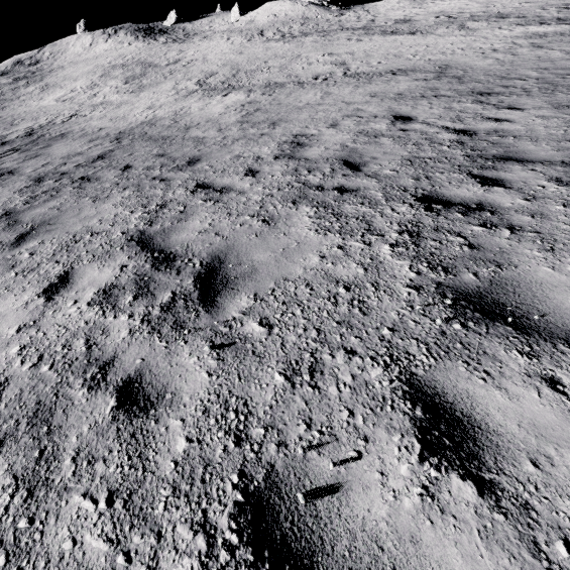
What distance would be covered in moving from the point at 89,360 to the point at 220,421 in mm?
1363

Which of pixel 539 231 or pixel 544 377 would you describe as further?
pixel 539 231

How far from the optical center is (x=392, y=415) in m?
1.94

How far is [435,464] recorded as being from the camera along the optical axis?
1694mm

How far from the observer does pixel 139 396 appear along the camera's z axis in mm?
2258

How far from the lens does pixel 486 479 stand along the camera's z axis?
1613mm

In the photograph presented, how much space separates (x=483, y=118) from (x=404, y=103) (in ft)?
11.0

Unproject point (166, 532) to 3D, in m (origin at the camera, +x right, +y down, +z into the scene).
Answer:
(-0.58, 1.20, 1.58)

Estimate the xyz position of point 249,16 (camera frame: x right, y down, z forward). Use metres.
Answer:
(-5.66, -42.76, 50.37)

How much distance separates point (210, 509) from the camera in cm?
164

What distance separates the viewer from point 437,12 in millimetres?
28831

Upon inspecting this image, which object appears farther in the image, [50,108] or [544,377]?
[50,108]

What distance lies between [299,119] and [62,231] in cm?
833

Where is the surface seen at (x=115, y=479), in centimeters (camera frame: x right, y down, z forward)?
(-95, 109, 181)

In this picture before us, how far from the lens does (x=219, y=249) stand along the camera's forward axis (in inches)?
155

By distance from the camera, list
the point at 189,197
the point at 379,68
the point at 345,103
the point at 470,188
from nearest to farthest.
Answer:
the point at 470,188, the point at 189,197, the point at 345,103, the point at 379,68

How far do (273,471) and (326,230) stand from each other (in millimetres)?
2862

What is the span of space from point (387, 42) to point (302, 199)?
2383 cm

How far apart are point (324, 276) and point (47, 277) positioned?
3427 mm

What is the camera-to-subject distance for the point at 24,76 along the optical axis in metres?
46.4

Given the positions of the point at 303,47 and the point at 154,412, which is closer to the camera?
the point at 154,412

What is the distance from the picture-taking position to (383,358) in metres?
2.28

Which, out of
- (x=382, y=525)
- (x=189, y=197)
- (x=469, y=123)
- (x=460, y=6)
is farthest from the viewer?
(x=460, y=6)
